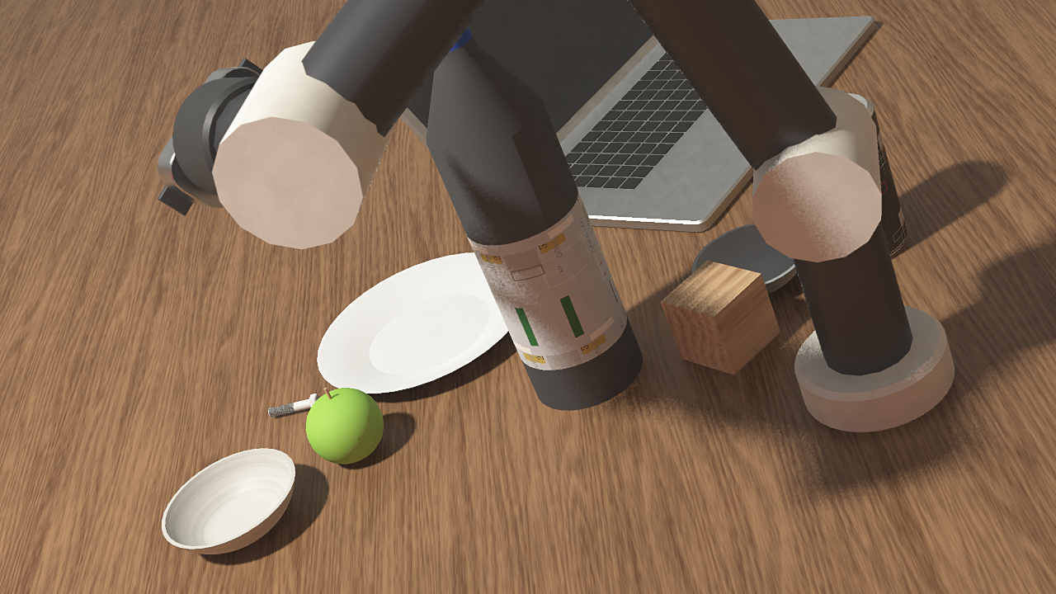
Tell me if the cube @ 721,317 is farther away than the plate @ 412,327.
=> Nope
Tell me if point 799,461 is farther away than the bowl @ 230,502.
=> Nope
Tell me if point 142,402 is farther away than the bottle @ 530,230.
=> Yep
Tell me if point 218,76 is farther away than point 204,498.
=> Nope
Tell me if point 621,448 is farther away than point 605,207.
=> Nope
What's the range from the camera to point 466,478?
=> It's roughly 119.0 centimeters from the lens.
